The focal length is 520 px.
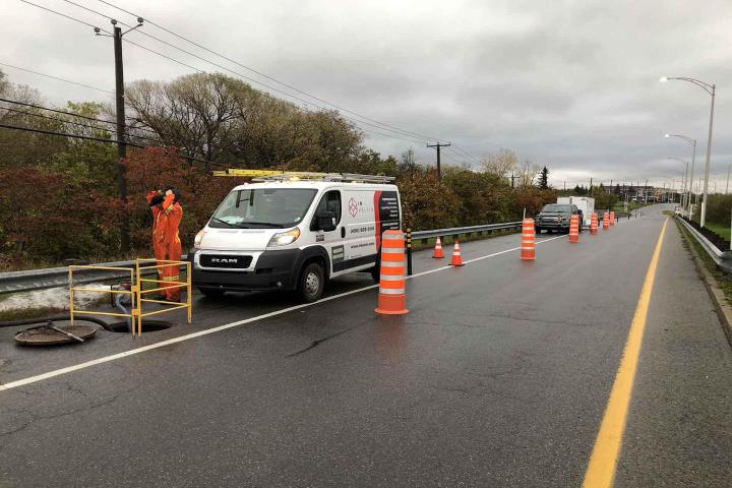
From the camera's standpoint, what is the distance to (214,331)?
6.84m

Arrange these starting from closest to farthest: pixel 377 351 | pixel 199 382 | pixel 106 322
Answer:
pixel 199 382, pixel 377 351, pixel 106 322

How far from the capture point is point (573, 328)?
7082mm

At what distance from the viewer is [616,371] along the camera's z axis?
5.25 meters

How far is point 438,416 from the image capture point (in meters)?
4.07

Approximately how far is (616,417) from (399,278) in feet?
14.4

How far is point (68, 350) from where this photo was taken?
591 cm

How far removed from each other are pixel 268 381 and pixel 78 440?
1.66m

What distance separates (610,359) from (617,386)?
0.97m

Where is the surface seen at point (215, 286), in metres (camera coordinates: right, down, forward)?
(-2.42, 0.68, 8.39)

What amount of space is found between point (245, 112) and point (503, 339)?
135 ft

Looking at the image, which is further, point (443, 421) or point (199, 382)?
point (199, 382)

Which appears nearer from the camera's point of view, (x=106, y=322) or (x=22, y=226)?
(x=106, y=322)

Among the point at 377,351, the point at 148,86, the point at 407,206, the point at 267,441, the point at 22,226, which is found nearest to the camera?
the point at 267,441

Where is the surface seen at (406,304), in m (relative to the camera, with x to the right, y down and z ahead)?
(0.69, 1.04, 8.96)

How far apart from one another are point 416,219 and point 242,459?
2597 cm

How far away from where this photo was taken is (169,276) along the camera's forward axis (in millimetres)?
8719

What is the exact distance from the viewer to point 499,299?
934cm

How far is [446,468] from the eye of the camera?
3240 millimetres

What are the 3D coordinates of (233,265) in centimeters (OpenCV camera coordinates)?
(-209, 34, 826)

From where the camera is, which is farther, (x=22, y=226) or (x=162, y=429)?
(x=22, y=226)

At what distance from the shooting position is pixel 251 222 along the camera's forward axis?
29.2 feet

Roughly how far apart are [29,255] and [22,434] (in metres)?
15.7
